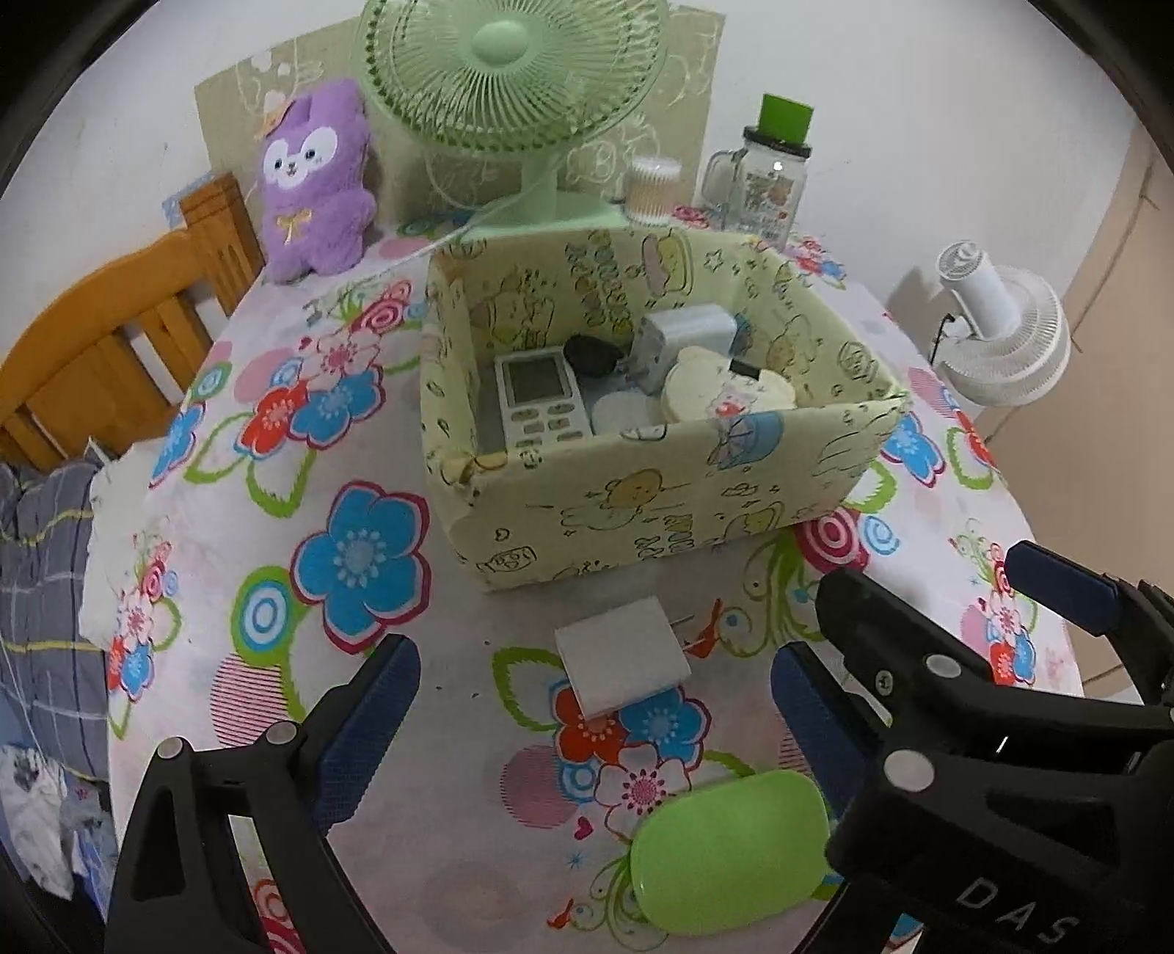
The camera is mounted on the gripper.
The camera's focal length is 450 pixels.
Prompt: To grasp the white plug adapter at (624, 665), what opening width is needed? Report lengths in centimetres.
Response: Approx. 4.7 cm.

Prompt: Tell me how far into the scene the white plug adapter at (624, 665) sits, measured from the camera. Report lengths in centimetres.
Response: Approx. 17.0 cm.

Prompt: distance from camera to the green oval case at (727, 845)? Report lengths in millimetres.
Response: Approx. 146 mm.

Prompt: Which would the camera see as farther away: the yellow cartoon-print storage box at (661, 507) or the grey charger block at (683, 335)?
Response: The grey charger block.

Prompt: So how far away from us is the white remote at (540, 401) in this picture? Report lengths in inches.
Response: Approx. 9.2 in.

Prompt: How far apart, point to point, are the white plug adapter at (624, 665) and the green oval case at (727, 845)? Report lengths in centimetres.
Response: Approx. 9.4 cm.

